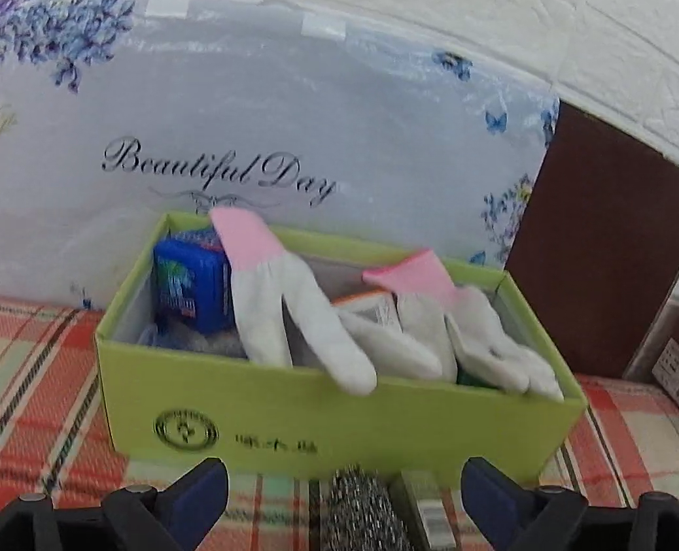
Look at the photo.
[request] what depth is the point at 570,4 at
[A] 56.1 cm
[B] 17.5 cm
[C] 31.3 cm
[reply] C
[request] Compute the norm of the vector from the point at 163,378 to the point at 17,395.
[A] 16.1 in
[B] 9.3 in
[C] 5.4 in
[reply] C
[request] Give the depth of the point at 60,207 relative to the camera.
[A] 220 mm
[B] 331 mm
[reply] B
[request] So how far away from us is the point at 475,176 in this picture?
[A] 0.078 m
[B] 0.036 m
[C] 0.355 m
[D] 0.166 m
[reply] C
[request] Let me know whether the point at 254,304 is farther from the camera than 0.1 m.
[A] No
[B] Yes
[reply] B
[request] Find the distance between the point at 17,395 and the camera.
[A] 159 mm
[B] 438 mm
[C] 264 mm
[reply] C
